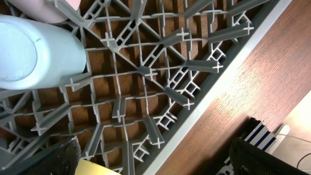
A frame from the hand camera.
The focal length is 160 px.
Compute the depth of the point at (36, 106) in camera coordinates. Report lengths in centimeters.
21.2 cm
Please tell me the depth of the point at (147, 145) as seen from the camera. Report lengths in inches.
10.3 in
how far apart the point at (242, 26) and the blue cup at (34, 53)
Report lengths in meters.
0.209 m
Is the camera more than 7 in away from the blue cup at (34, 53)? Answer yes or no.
no
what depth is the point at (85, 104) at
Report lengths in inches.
9.0 in
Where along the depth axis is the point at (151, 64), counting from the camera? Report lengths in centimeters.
23.4 cm
